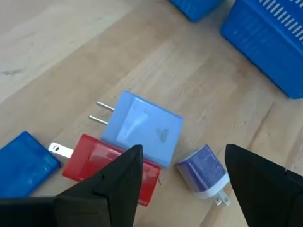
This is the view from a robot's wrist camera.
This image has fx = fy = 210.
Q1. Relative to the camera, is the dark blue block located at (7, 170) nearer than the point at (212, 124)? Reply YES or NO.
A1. YES.

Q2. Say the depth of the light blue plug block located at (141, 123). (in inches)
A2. That's 6 in.

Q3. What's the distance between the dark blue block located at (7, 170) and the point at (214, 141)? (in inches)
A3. About 7 in apart.

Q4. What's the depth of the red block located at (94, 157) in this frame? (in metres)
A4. The depth is 0.14 m.

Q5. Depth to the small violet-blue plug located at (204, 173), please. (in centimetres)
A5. Somewhere near 16 cm.

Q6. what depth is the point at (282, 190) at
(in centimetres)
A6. The point at (282, 190) sits about 6 cm away.

